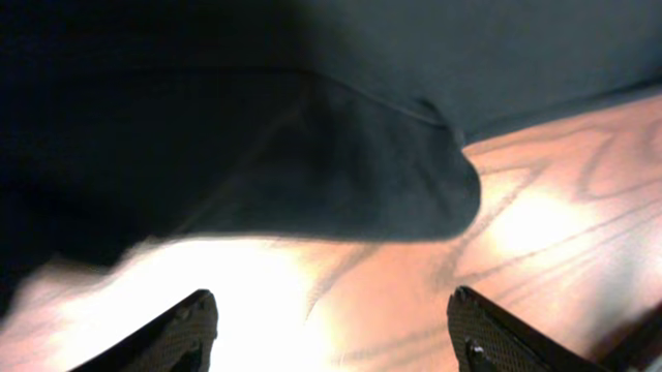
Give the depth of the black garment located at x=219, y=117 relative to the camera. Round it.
Approx. 0.12m.
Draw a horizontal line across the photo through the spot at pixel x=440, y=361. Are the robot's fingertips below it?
No.
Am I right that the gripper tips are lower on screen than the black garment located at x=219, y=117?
Yes.
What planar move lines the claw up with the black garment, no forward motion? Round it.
Left: 0.04m, up: 0.04m.
